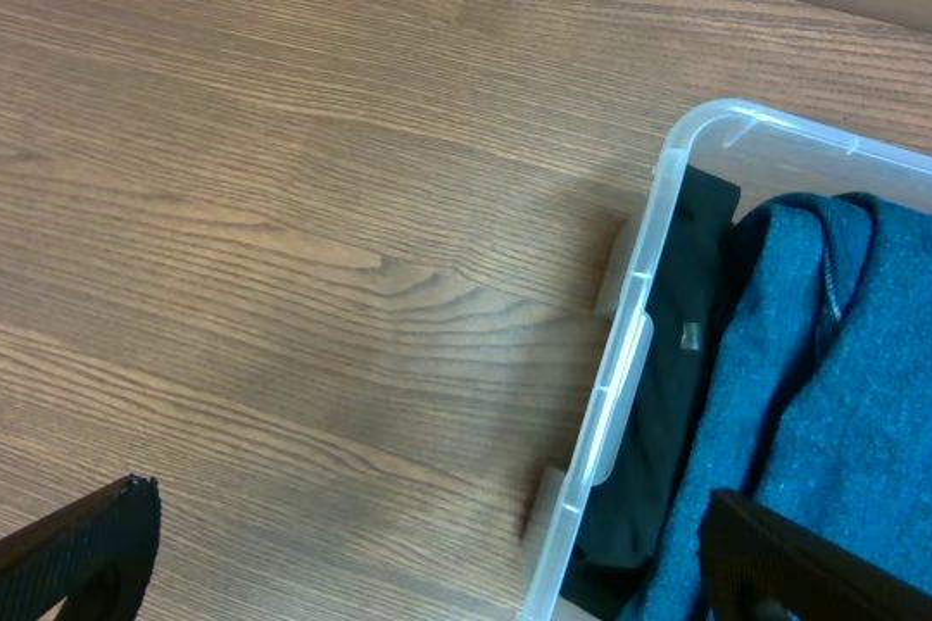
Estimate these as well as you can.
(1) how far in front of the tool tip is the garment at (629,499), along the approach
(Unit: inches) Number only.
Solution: 4.7
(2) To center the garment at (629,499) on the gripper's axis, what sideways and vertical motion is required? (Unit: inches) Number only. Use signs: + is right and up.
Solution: [+3.6, -4.5]
